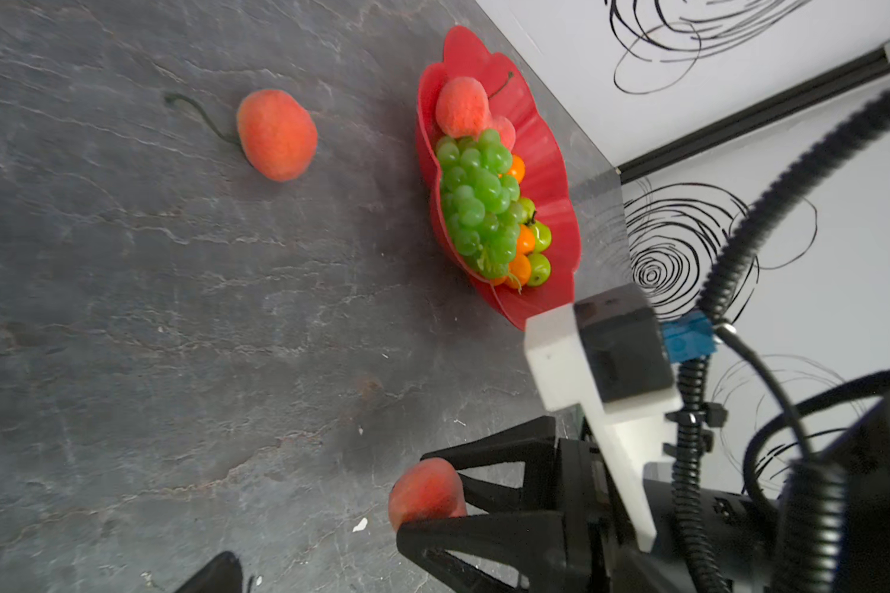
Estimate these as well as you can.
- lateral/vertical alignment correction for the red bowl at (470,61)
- 42 mm right, 137 mm up
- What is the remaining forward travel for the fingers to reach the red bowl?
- 357 mm
